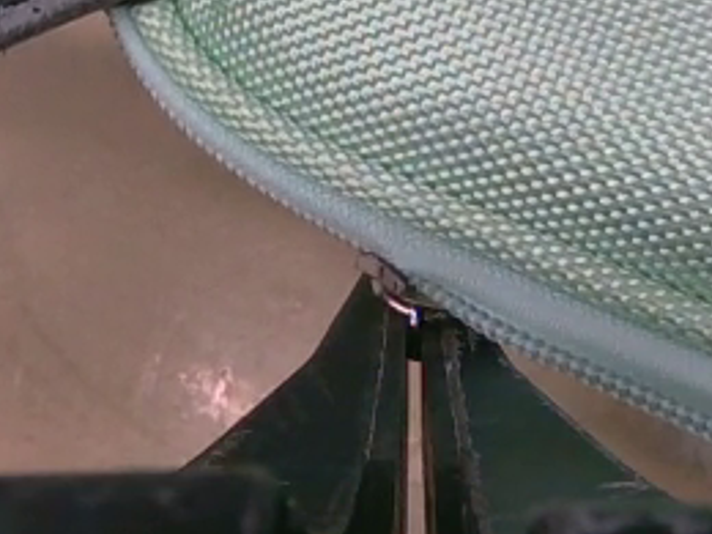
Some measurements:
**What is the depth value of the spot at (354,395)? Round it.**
10 centimetres

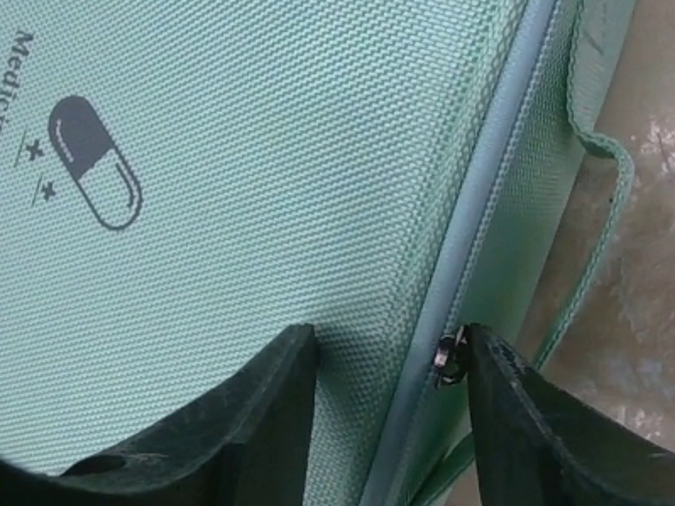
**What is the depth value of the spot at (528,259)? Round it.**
17 centimetres

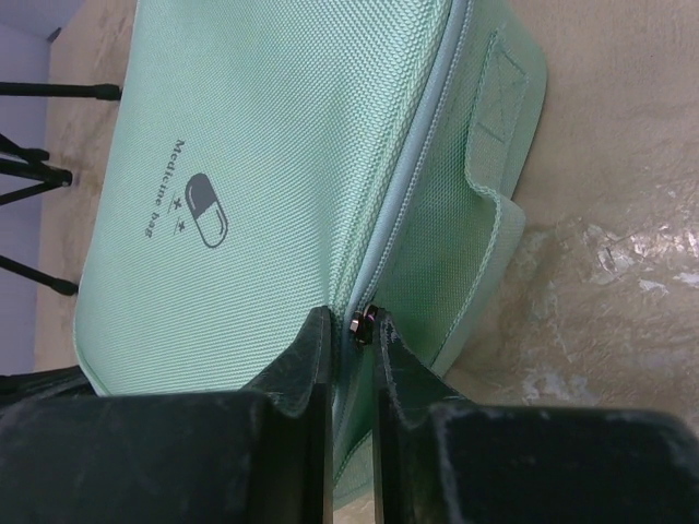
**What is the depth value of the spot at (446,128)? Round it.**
14 centimetres

